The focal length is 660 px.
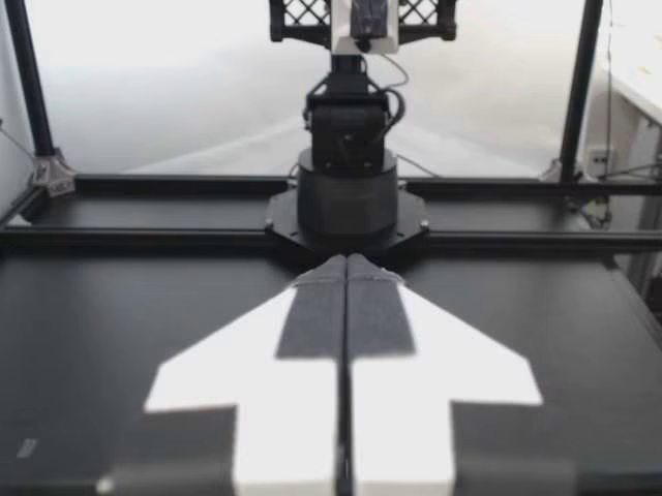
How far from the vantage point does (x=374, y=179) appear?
70.9cm

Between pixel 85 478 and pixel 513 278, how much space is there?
1.522 ft

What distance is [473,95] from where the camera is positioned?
0.931 meters

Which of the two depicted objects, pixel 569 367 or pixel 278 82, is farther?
pixel 278 82

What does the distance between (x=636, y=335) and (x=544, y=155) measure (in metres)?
0.398

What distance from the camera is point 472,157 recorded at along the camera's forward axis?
97.1 centimetres

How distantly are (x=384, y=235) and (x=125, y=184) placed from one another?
387 mm

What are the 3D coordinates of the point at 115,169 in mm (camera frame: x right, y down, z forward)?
(-340, -107, 949)

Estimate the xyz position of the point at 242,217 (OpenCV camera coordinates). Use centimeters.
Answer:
(-13.7, -3.4, 83.2)

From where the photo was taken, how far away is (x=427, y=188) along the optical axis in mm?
923

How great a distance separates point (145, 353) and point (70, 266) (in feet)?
0.648

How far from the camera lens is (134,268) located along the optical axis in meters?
0.729

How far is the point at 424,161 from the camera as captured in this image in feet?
3.198

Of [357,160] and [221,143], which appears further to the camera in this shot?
[221,143]

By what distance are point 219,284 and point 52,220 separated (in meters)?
0.278

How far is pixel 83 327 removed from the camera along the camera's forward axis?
2.065 ft

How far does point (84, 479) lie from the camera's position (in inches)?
18.39

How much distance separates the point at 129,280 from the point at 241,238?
13.2 cm

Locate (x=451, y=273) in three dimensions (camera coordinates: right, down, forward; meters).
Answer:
(0.110, 0.032, 0.730)

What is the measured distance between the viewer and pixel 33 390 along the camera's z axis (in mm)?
551
